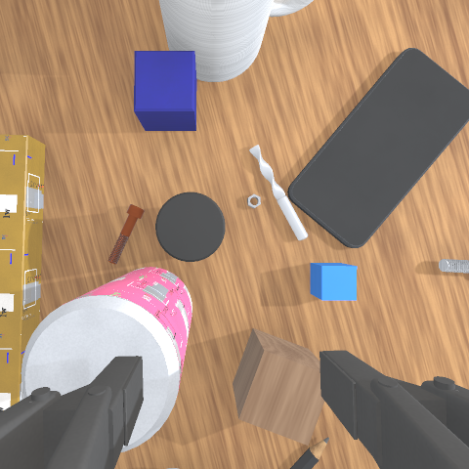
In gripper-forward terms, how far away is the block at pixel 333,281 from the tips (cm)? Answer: Roughly 10.3 cm.
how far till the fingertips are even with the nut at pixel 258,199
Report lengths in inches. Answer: Around 4.9 in to go.
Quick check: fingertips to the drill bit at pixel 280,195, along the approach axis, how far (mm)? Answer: I'd say 122 mm.
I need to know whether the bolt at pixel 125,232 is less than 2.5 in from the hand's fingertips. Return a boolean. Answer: false
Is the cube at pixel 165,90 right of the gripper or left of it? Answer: For the cube at pixel 165,90, it's left.
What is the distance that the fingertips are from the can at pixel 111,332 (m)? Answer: 0.049 m away.
